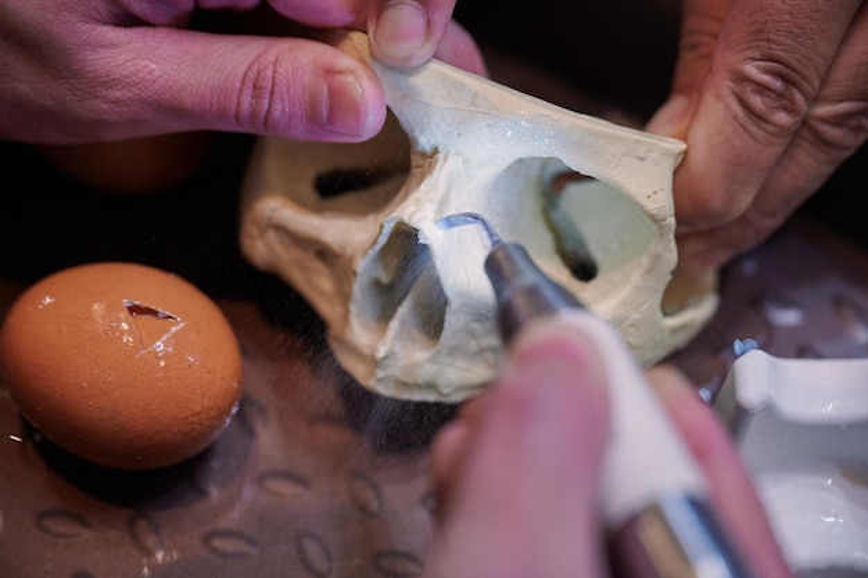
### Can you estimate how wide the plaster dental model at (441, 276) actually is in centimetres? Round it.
approx. 11 cm

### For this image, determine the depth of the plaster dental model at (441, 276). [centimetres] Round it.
approx. 38 cm

